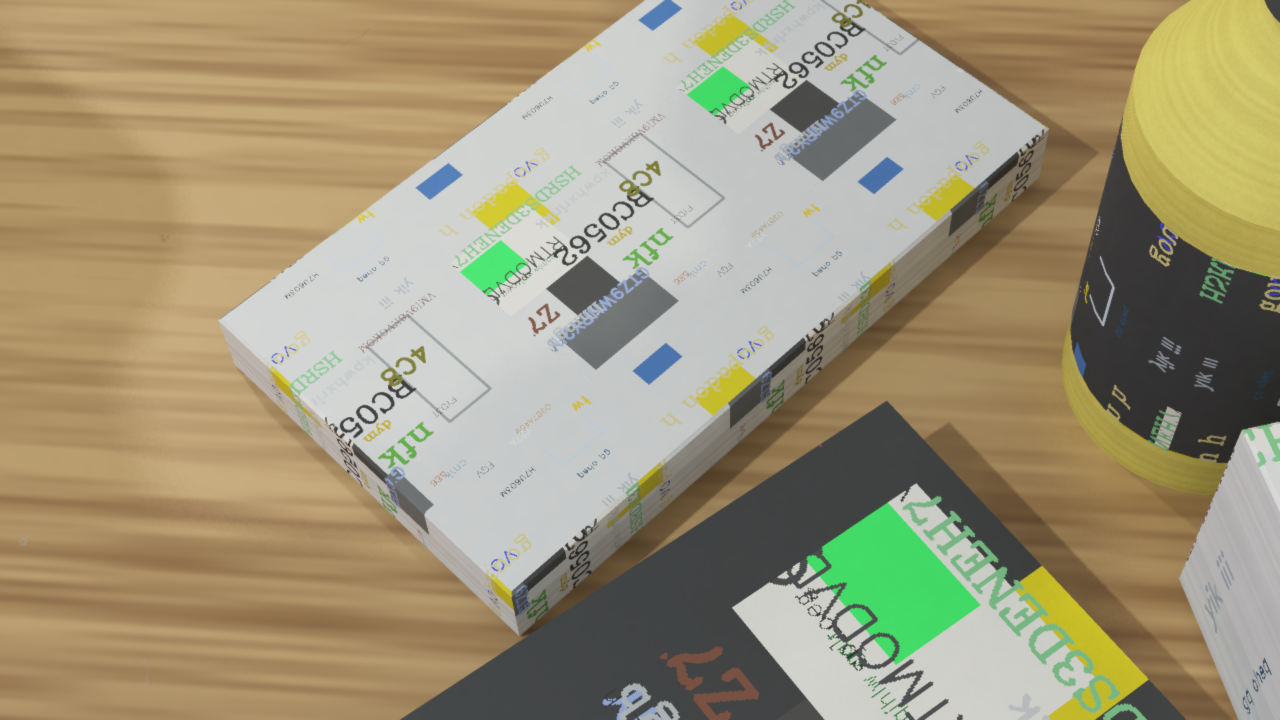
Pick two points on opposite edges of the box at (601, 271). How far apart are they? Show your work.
Actual size ≈ 18.3 cm
Edge pixels: (361, 484), (888, 19)
Size in pixels = √((888 - 361)² + (484 - 19)²) = 703 px
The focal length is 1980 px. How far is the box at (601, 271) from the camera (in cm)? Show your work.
Depth = focal length · actual size / size in pixels = 1980 · 18.3 / 703 = 51.5 cm
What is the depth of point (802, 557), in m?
0.43
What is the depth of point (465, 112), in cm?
53.1
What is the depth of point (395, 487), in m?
0.45
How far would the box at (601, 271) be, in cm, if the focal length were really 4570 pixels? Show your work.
Depth = focal length · actual size / size in pixels = 4570 · 18.3 / 703 = 119.0 cm
